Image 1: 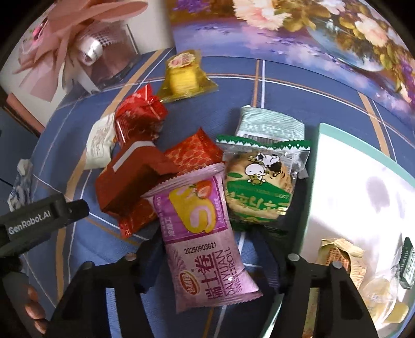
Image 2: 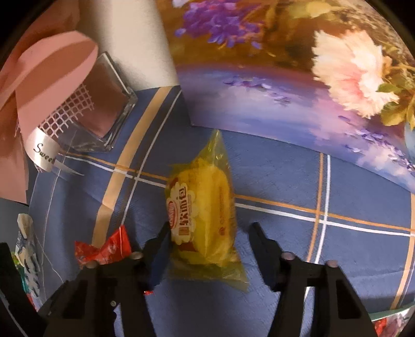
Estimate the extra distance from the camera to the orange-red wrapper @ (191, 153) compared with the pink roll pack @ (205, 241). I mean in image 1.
Roughly 5.4 cm.
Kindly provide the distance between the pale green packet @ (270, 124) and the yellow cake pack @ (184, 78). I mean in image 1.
Roughly 11.3 cm.
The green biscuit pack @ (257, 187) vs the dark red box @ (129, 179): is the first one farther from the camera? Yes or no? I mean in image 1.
No.
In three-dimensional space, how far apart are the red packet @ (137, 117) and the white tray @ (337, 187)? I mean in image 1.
Roughly 20.3 cm.
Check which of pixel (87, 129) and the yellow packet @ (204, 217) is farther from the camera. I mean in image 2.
Pixel (87, 129).
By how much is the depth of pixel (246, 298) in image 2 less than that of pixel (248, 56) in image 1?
9.4 cm.
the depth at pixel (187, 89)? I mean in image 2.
Roughly 13.4 cm.
